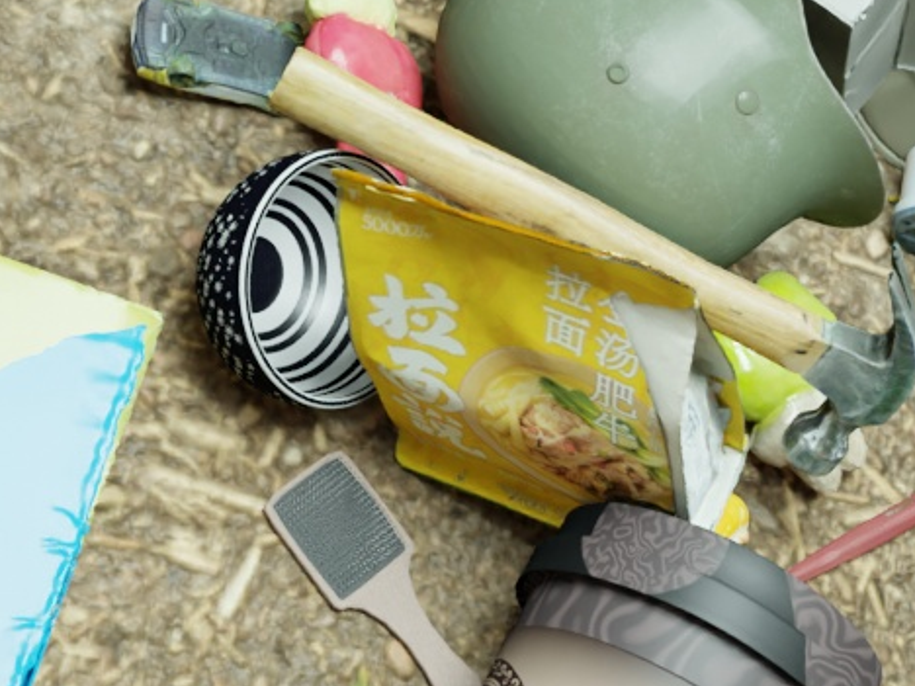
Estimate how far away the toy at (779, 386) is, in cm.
97.1
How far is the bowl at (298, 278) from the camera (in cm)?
85.0
